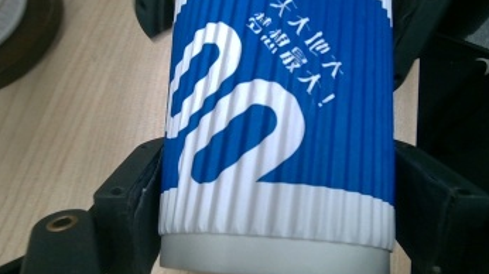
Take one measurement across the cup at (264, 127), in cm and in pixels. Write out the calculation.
True span ≈ 5.2 cm
Edge pixels: (167, 127), (392, 127)
Apparent span = 392 - 167 = 225 px
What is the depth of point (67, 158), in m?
0.151
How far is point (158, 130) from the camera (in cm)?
16.0
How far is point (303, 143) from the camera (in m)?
0.060
